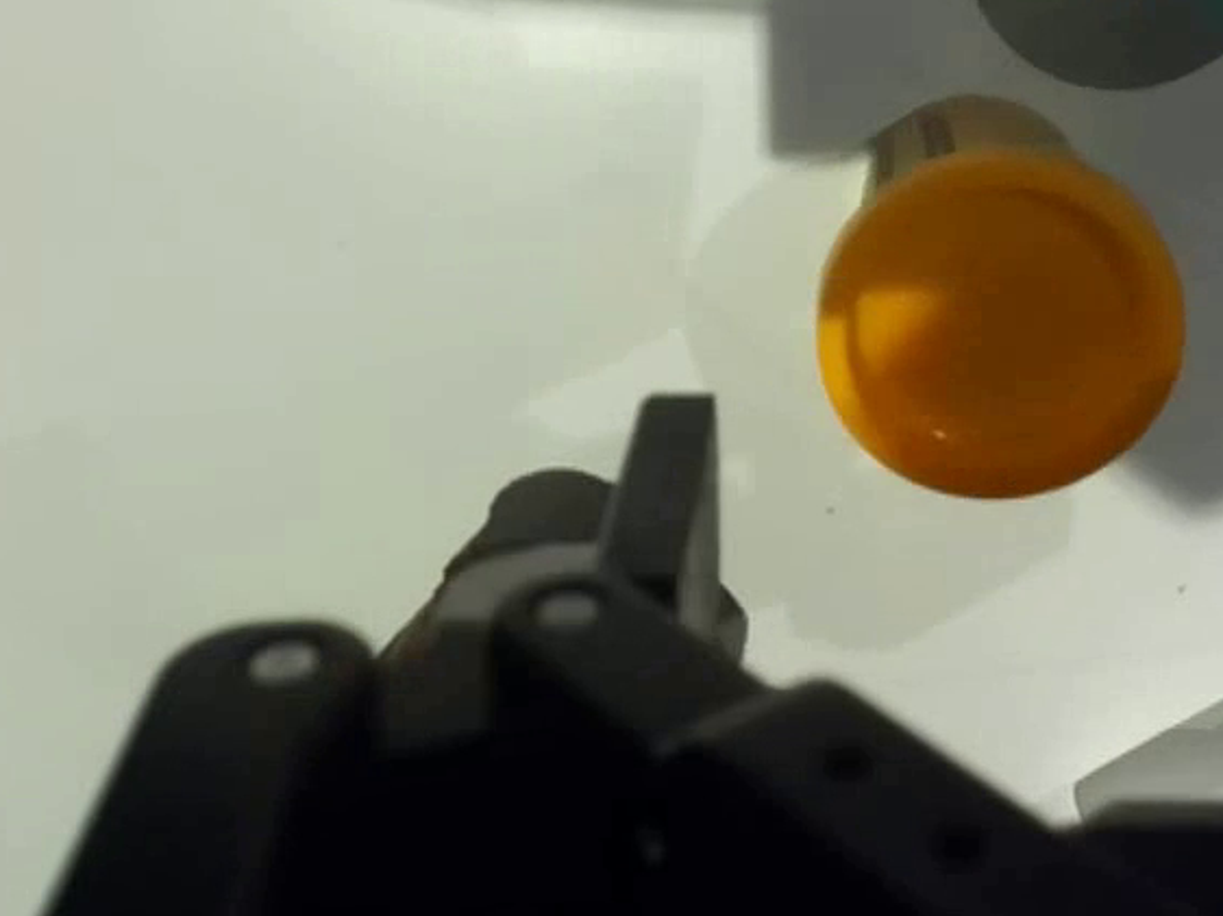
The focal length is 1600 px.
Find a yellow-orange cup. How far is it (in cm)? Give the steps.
Location: (1002, 281)
Edge pixels: (836, 244), (1176, 372)
Size in pixels = √((1176 - 836)² + (372 - 244)²) = 363 px
Physical size ≈ 4.8 cm
Distance = focal length · physical size / size in pixels = 1600 · 4.8 / 363 = 21.2 cm
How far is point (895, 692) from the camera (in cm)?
30.7
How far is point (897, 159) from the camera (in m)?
0.25
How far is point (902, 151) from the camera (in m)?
0.25
